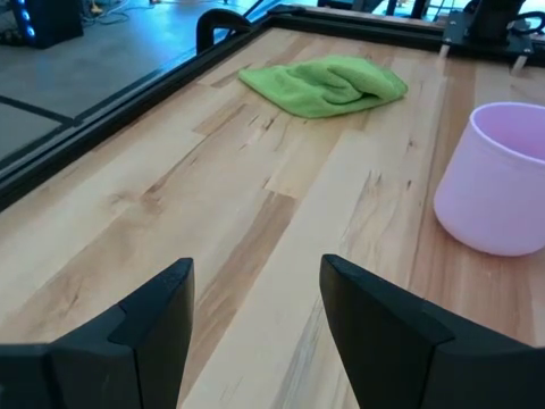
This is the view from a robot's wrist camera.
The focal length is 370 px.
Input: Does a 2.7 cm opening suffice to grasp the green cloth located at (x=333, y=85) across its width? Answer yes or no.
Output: no
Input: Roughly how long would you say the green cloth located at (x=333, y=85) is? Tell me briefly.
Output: Around 17.1 cm, longest side.
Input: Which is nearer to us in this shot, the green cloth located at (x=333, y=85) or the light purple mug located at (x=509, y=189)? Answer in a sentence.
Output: The light purple mug is nearer.
